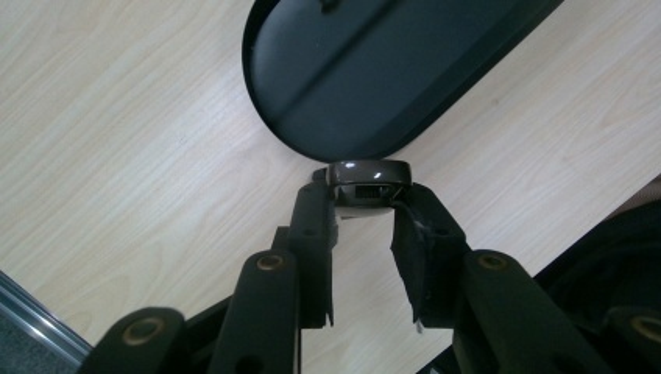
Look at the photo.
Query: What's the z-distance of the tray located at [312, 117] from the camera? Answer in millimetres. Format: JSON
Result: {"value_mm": 274}
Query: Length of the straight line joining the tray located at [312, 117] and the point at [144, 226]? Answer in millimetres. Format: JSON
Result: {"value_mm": 168}
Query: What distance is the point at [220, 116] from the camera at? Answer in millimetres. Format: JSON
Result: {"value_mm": 270}
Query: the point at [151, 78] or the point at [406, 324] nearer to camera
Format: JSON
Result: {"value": "point at [151, 78]"}
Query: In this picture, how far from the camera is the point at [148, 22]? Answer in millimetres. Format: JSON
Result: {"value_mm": 255}
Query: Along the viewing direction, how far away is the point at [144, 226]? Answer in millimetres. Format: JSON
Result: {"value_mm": 282}
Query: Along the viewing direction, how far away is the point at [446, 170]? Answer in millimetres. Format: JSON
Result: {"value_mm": 289}
